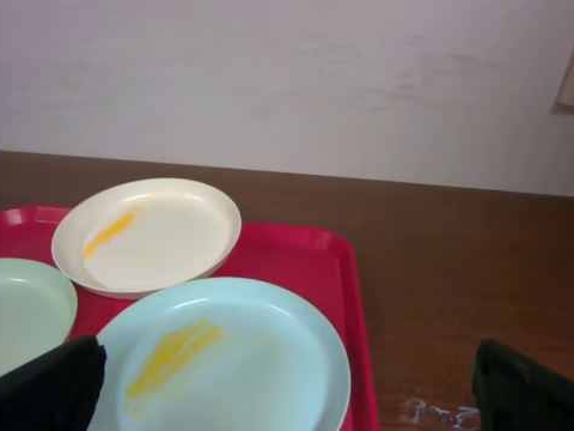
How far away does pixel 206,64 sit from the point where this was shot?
55.9 centimeters.
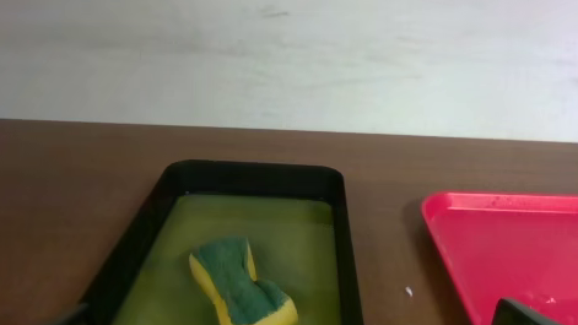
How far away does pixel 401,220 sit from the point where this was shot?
42.2 centimeters.
